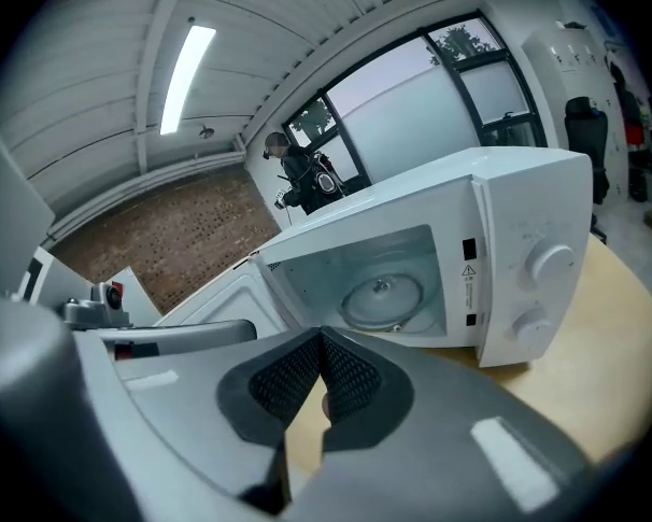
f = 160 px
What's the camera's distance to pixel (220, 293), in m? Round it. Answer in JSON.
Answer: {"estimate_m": 0.25}
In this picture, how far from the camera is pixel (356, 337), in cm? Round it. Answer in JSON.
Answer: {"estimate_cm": 9}
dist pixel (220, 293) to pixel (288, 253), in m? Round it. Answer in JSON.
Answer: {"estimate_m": 0.14}
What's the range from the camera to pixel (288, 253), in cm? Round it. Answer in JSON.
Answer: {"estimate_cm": 23}
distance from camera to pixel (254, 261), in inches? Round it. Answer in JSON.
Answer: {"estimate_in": 11}
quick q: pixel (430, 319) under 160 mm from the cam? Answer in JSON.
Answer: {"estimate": false}
